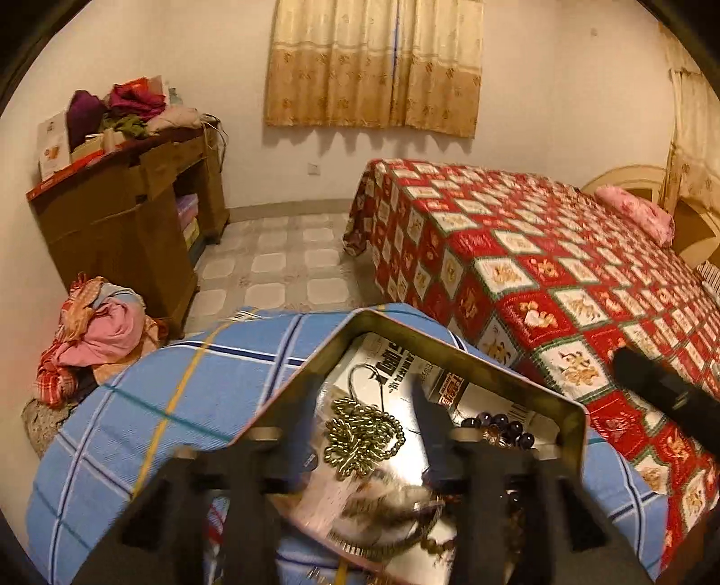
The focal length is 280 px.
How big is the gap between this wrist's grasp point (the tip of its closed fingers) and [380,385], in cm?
8.6

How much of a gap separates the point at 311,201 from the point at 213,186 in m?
0.743

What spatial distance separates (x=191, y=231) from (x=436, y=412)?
5.155 feet

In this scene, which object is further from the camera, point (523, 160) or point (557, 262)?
point (523, 160)

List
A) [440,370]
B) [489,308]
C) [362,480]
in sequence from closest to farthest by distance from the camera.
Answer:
[362,480], [440,370], [489,308]

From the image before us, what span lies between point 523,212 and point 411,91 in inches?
53.37

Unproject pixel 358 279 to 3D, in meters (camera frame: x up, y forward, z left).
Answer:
(0.153, 1.378, 0.022)

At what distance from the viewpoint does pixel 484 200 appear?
0.674 meters

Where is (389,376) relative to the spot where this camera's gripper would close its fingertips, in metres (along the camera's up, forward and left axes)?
(-0.019, 0.087, -0.021)

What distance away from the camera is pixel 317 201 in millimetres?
1929

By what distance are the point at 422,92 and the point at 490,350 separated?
183.8 centimetres

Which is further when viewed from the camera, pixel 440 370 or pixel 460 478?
pixel 440 370

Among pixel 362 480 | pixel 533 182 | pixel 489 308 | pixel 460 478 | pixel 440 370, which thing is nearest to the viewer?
pixel 460 478

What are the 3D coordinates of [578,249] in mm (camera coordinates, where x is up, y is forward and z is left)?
(144, 500, -514)

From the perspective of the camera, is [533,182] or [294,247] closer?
[533,182]

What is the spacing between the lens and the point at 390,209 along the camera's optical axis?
0.834 m

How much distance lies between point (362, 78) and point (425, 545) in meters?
2.019

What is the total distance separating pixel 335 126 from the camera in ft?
5.179

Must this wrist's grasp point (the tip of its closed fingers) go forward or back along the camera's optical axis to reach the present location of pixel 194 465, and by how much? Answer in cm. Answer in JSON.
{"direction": "back", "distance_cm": 7.1}

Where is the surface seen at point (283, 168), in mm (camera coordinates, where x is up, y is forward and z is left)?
(998, 1707, 556)

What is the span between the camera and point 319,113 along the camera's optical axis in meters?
1.444

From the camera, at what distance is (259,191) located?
1776 mm

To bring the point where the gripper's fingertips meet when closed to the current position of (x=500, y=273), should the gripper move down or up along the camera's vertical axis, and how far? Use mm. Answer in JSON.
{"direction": "up", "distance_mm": 93}

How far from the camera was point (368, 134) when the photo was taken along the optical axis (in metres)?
1.659

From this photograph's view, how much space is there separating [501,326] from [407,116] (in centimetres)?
170.7

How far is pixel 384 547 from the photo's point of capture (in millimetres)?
121

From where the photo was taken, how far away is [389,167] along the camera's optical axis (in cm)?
88.7
